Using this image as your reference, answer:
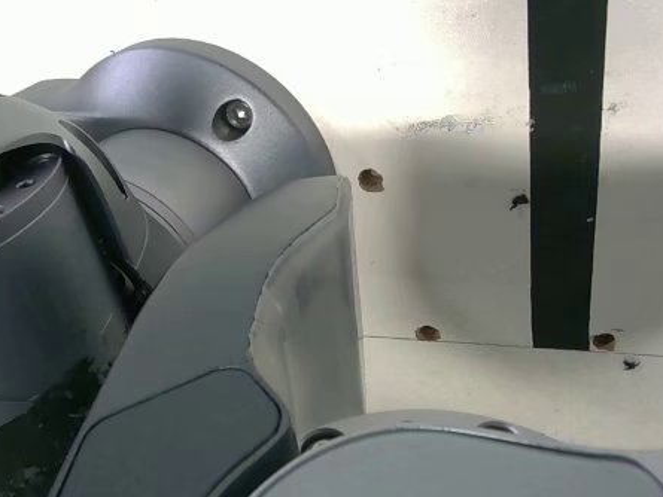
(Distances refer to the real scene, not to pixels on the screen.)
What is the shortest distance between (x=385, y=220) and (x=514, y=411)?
0.340ft

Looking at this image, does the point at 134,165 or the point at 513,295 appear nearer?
the point at 134,165

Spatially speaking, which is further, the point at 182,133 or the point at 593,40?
the point at 182,133

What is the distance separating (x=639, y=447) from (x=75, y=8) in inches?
10.63

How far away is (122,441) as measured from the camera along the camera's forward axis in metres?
0.07

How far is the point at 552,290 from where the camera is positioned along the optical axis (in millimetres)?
203

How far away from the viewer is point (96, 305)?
0.12 meters

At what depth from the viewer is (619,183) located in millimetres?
174

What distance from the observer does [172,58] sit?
0.597 ft

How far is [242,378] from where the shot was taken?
0.241 ft

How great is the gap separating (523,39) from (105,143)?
129 millimetres

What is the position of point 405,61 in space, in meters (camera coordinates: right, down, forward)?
(0.022, -0.056, 0.172)

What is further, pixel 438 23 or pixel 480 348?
pixel 480 348

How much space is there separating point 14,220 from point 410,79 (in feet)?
0.39

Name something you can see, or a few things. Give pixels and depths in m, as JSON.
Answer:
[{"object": "straight black strip", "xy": [566, 118], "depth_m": 0.168}]

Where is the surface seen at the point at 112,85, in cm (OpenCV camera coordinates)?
(-7.0, -5.2, 18.7)

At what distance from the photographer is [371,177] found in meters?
0.20

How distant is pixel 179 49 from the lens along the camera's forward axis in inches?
7.19
